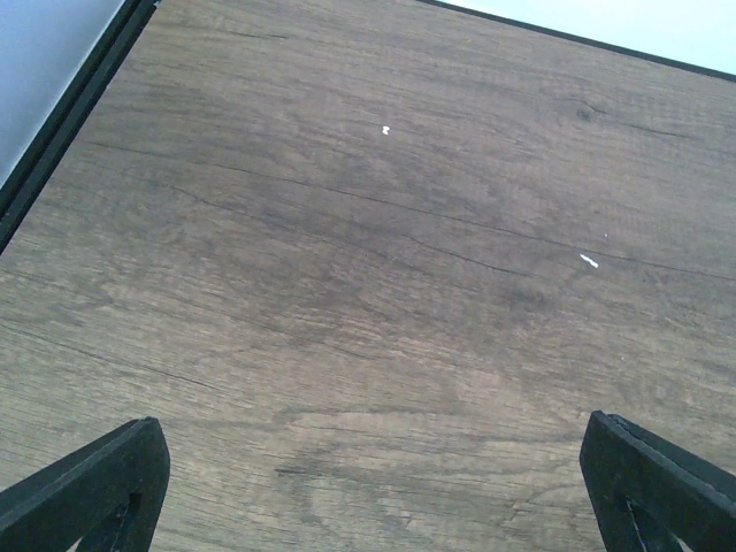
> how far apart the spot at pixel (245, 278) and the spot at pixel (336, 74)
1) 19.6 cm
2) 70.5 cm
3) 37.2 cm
1
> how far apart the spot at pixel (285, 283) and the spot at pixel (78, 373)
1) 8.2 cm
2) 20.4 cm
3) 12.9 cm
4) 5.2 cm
3
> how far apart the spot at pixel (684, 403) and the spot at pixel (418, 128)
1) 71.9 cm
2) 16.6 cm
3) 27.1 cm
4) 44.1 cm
3
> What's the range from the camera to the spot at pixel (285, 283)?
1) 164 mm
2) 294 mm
2
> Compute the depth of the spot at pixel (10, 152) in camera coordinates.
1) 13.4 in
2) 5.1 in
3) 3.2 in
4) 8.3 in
1
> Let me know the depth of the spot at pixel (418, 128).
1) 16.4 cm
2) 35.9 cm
2
